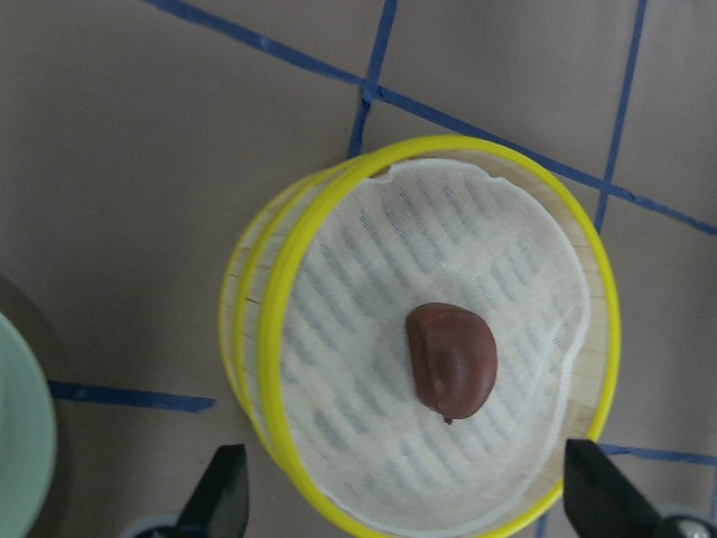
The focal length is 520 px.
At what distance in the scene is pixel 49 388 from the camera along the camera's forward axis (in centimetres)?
30.6

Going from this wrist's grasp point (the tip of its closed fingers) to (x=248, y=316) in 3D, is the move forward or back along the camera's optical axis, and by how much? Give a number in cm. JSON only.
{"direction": "forward", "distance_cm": 9.5}

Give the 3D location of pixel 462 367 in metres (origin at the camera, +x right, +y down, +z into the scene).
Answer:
(0.055, 0.052, 0.283)

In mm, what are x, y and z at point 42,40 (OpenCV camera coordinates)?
(-182, -131, 295)

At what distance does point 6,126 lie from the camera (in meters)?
0.291

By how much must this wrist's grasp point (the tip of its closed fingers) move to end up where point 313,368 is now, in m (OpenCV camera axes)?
(-0.038, -0.006, 0.115)

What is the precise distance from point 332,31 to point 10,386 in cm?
29.8

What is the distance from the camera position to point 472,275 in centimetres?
31.5

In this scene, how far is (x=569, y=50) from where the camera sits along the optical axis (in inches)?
17.57

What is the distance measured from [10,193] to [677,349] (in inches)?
22.81

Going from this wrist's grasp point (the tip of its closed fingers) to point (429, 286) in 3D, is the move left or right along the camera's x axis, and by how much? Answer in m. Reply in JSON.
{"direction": "right", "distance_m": 0.028}

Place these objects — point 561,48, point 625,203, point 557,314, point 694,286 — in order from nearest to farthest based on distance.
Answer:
1. point 557,314
2. point 561,48
3. point 625,203
4. point 694,286

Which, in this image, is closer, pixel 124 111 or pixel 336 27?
pixel 124 111

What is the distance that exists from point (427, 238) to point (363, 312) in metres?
0.057

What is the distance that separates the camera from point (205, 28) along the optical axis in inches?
12.96

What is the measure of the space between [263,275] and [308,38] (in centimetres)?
19.4

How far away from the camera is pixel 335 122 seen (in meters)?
0.367

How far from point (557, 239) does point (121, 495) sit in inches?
12.39

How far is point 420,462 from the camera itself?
12.05 inches

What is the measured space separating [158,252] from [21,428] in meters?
0.123

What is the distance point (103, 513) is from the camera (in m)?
0.323

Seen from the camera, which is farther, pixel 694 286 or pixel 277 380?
pixel 694 286

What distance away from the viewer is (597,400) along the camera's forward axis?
31.9cm

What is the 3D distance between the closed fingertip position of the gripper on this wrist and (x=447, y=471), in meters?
0.170

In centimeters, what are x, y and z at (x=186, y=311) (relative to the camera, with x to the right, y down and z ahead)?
(-11.3, 2.6, 33.5)

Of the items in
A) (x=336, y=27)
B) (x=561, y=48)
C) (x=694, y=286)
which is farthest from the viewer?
(x=694, y=286)

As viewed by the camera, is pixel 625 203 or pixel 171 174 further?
pixel 625 203
